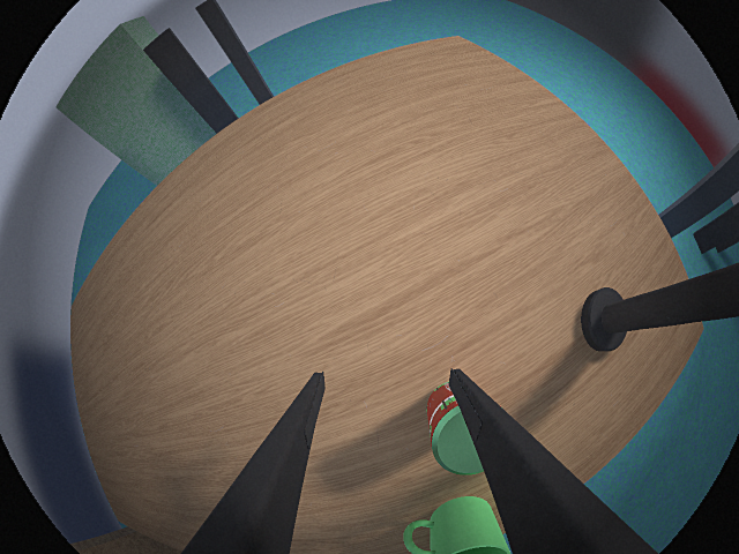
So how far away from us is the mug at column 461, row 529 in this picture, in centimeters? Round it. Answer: Approx. 16 centimeters
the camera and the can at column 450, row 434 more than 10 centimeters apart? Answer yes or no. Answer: Yes
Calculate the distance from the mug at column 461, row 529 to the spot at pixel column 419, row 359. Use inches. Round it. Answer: Approx. 9 inches
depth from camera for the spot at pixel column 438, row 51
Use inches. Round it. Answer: Approx. 18 inches
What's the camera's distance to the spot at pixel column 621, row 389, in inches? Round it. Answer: Approx. 8 inches
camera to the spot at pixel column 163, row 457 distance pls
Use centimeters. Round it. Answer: Approx. 30 centimeters
